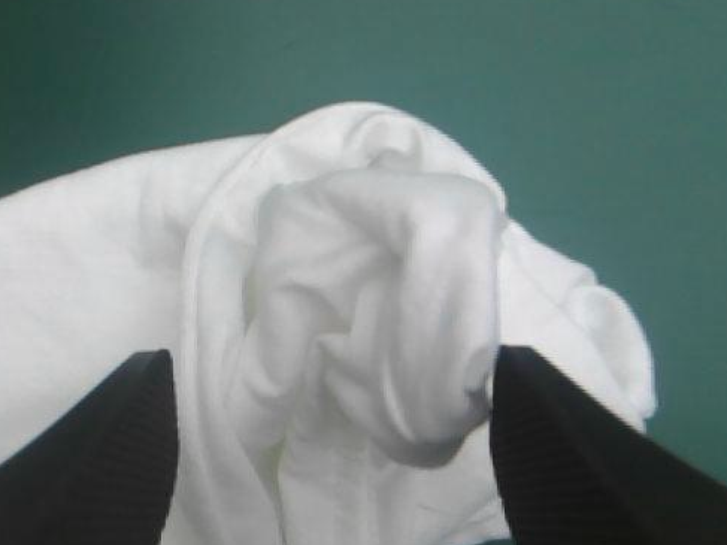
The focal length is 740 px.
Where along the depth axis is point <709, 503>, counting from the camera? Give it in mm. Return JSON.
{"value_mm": 79}

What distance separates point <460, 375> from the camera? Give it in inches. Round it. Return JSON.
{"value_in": 5}

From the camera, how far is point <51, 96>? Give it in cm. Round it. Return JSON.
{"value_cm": 19}

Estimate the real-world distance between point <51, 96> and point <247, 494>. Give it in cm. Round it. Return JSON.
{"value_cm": 11}

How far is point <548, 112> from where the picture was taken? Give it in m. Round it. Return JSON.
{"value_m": 0.20}

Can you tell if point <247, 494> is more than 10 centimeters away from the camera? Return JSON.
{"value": true}

